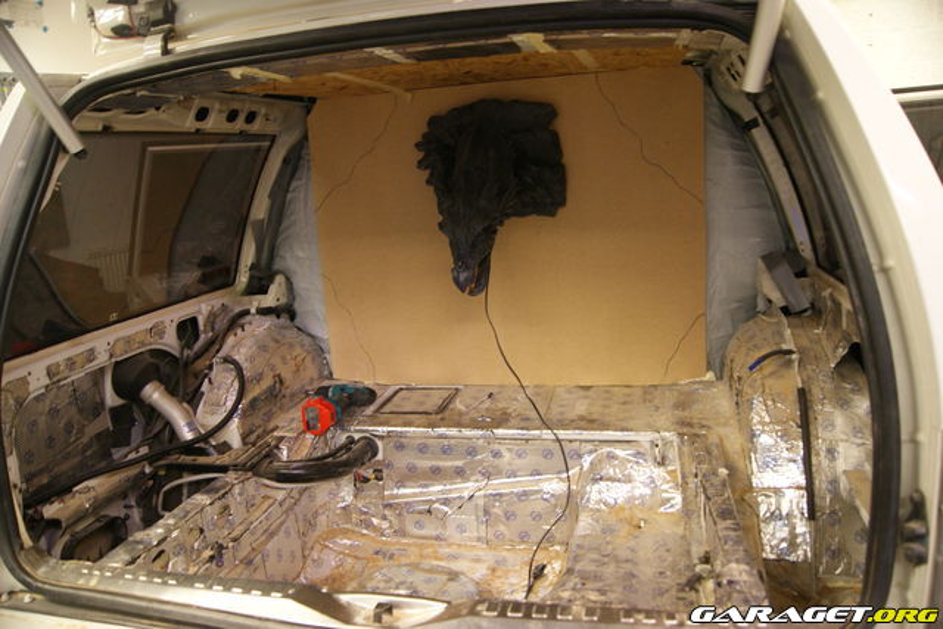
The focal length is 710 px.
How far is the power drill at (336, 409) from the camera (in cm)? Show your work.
Endpoints: (303, 430), (371, 387)
Physical size ≈ 19.5 cm
Size in pixels = sqrt((371 - 303)^2 + (430 - 387)^2) = 80 px
Depth = focal length * physical size / size in pixels = 710 * 19.5 / 80 = 173.1 cm
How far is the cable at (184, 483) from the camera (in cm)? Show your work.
Endpoints: (159, 514), (226, 472)
Physical size ≈ 15.4 cm
Size in pixels = sqrt((226 - 159)^2 + (514 - 472)^2) = 79 px
Depth = focal length * physical size / size in pixels = 710 * 15.4 / 79 = 138.4 cm
